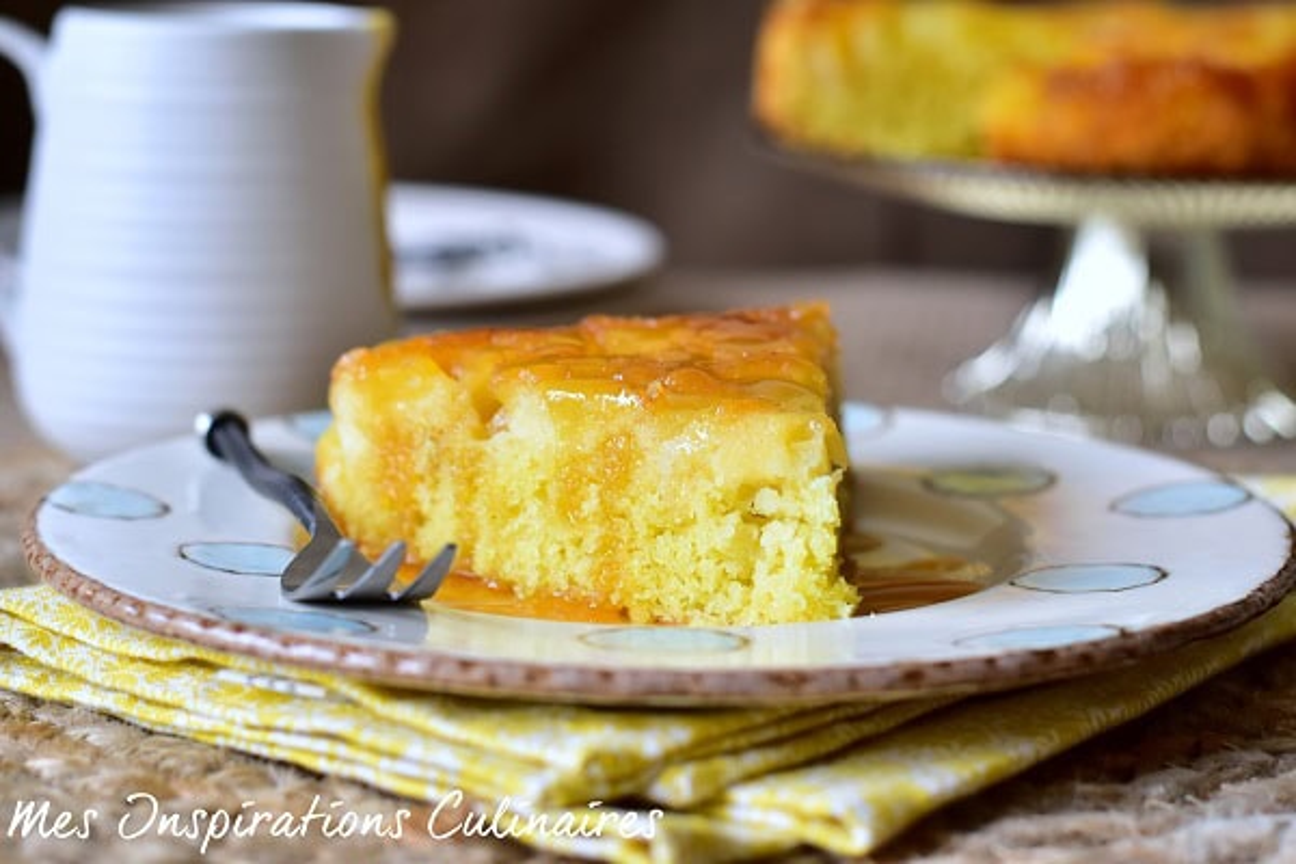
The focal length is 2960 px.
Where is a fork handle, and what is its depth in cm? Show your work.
Position in the image: (255, 465)
Edge pixels: (199, 415), (316, 521)
Span in the image = √((316 − 199)² + (521 − 415)²) = 158 px
Physical span ≈ 2.9 cm
Distance from the camera = focal length × physical span / span in the image = 2960 × 2.9 / 158 = 54.3 cm
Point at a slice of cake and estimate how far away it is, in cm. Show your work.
Position in the image: (608, 461)
Edge pixels: (322, 439), (841, 482)
Span in the image = √((841 − 322)² + (482 − 439)²) = 521 px
Physical span ≈ 9.0 cm
Distance from the camera = focal length × physical span / span in the image = 2960 × 9.0 / 521 = 51.1 cm
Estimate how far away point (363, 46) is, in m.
0.639
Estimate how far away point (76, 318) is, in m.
0.634
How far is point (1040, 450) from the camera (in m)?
0.585
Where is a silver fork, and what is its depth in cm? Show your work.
Position in the image: (327, 541)
Edge pixels: (195, 422), (411, 601)
Span in the image = √((411 − 195)² + (601 − 422)²) = 281 px
Physical span ≈ 4.6 cm
Distance from the camera = focal length × physical span / span in the image = 2960 × 4.6 / 281 = 48.5 cm
